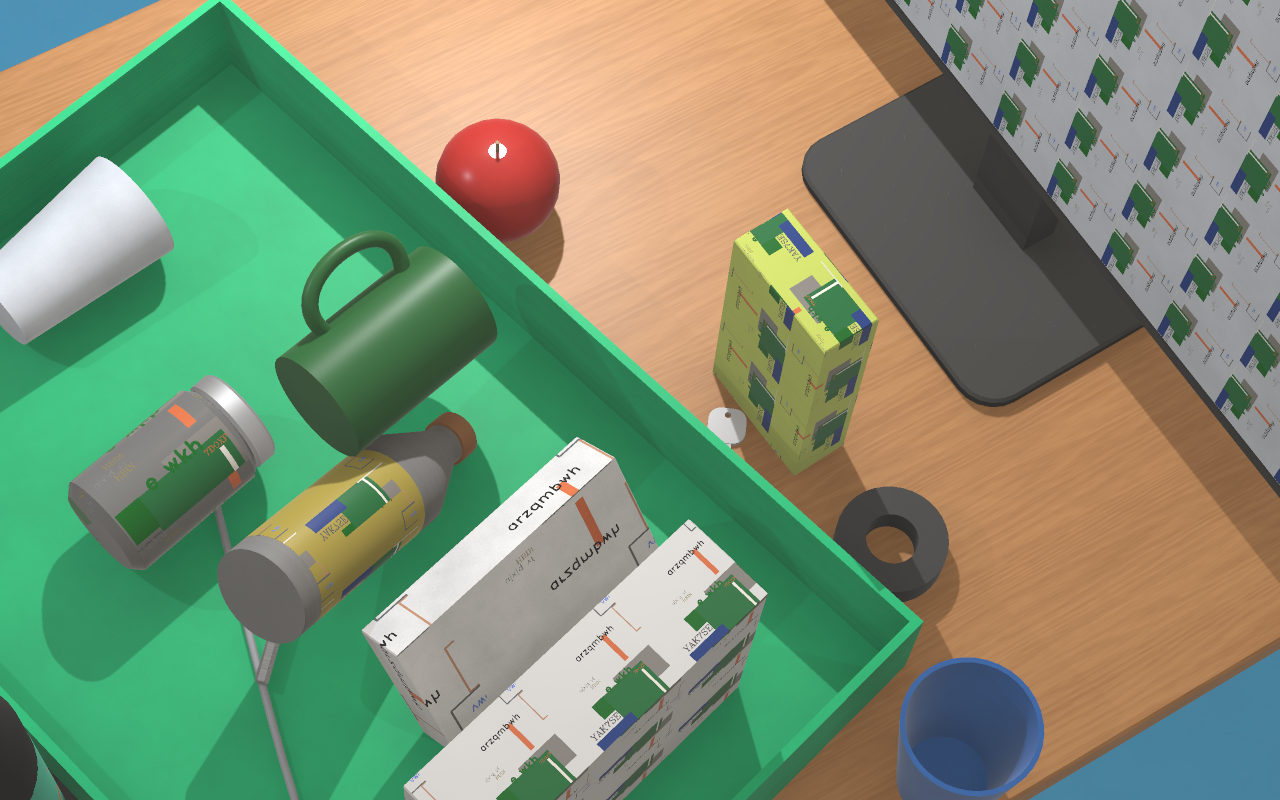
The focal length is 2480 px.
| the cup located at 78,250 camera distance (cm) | 150 |
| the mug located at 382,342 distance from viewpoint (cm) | 142 |
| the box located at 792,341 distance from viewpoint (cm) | 141 |
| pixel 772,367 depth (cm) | 146 |
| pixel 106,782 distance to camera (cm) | 142 |
